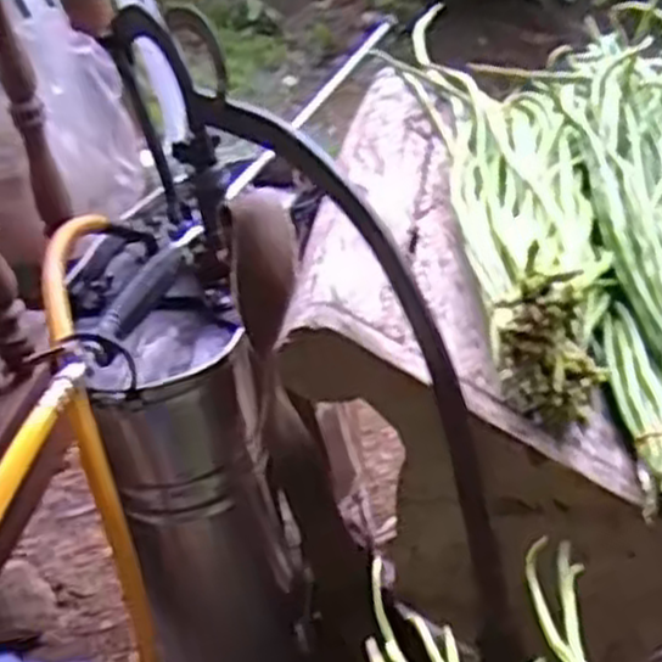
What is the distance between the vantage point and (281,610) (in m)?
1.03

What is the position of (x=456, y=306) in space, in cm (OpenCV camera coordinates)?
(8.6, -1.7, 65.7)

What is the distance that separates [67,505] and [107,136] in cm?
45.5

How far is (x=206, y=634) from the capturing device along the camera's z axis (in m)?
1.04

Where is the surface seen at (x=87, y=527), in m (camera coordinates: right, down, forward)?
(-0.285, 0.230, 1.133)

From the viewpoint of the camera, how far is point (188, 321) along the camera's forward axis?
73.9 centimetres

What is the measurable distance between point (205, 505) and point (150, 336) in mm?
134

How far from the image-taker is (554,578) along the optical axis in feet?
1.75

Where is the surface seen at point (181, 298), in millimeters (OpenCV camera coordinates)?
(-113, -24, 738)

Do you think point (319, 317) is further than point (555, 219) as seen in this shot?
No

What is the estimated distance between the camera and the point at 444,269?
0.69 m

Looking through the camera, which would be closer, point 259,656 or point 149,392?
point 149,392

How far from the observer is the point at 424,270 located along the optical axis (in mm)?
678

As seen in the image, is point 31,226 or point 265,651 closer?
point 31,226

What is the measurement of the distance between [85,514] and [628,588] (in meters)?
0.72

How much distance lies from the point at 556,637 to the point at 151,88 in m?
0.53

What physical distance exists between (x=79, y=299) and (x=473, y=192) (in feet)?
1.06

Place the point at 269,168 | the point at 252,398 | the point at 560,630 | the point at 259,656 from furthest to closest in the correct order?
the point at 259,656 > the point at 269,168 > the point at 252,398 > the point at 560,630

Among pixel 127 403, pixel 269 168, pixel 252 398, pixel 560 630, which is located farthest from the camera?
pixel 269 168

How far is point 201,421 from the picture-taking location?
2.207 ft

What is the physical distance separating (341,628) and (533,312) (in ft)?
1.96

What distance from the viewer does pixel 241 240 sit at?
0.62 m

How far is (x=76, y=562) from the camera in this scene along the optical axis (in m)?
1.09
